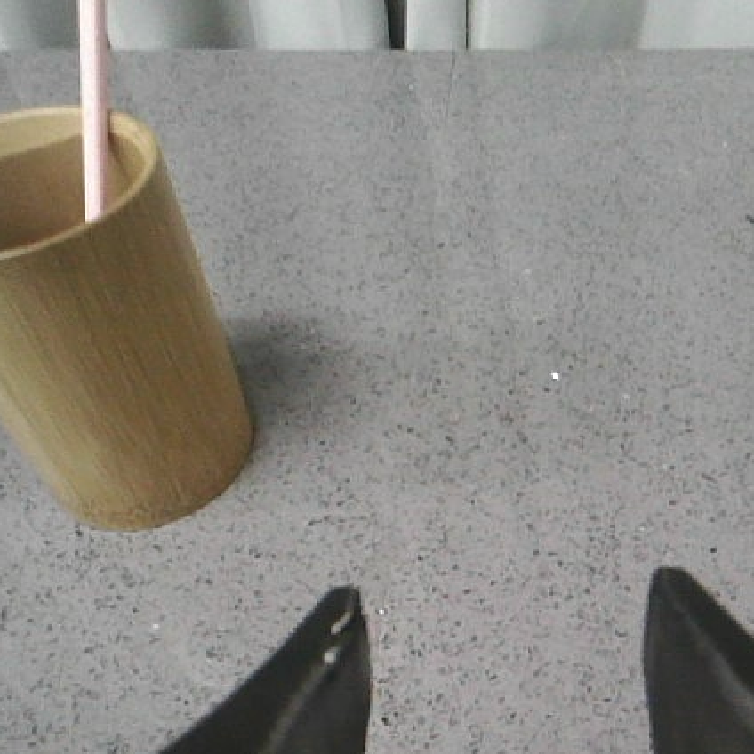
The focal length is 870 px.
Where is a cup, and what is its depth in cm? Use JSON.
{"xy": [80, 326], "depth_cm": 25.7}
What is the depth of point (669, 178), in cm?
48.4
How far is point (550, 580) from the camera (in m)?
0.314
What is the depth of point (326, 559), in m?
0.321
